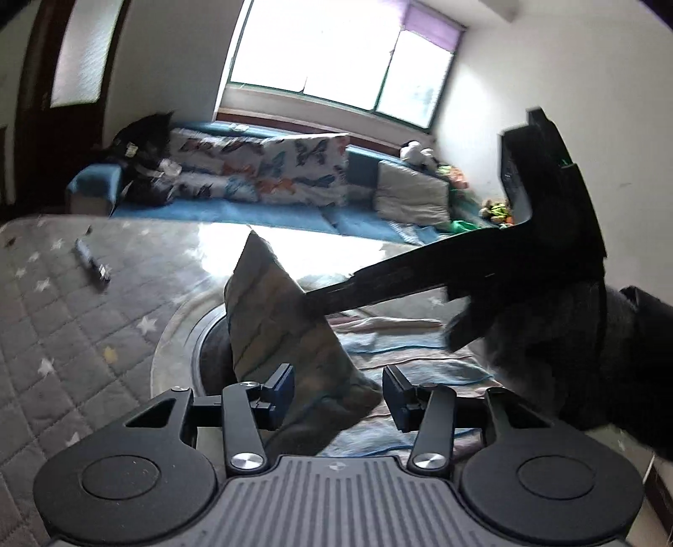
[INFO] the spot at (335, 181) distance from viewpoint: 186cm.
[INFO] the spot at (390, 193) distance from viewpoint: 204cm.
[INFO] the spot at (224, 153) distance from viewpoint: 155cm.
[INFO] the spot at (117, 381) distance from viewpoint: 21cm.
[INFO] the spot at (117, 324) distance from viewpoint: 27cm.
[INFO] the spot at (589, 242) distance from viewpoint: 10cm.
